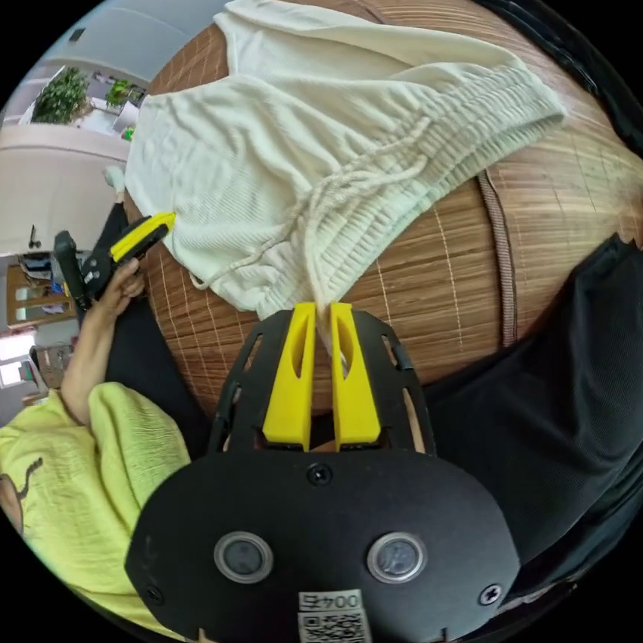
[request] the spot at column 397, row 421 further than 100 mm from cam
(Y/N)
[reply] N
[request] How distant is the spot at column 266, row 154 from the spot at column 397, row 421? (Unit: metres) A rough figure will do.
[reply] 0.27 m
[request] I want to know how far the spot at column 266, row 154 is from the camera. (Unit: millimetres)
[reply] 188 mm
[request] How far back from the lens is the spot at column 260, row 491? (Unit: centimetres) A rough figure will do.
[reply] 4 cm
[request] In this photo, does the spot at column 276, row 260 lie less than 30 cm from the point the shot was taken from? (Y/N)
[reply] Y
